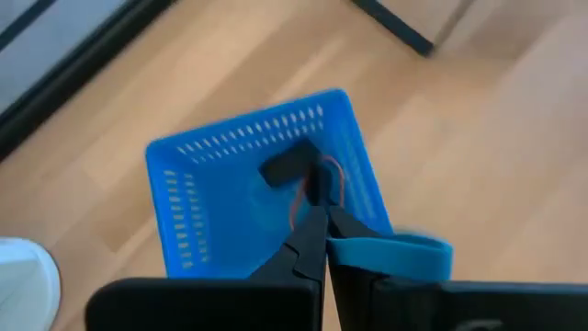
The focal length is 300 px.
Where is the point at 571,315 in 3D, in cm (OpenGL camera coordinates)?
(3.3, -1.8, -3.5)

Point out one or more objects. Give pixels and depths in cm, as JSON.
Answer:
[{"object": "blue tray", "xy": [225, 198], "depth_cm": 26.1}]

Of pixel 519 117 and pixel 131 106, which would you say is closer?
pixel 519 117

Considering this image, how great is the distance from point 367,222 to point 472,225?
0.098 metres

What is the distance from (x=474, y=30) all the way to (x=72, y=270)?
1.403ft

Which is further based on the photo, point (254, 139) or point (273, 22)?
point (273, 22)

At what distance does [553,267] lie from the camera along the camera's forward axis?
23.8 cm

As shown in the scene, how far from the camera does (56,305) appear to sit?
0.830 feet

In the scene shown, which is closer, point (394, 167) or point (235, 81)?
point (394, 167)

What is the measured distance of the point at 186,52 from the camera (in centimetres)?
29.0

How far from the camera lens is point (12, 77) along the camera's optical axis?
11.11 inches

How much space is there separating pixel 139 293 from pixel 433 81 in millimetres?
292

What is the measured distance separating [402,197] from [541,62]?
179 mm

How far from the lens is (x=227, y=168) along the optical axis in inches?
10.48

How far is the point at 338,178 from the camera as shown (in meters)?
0.252

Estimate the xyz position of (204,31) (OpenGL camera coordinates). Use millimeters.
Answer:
(-91, 135, -293)

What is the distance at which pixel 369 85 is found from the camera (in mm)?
274

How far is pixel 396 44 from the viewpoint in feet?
0.915
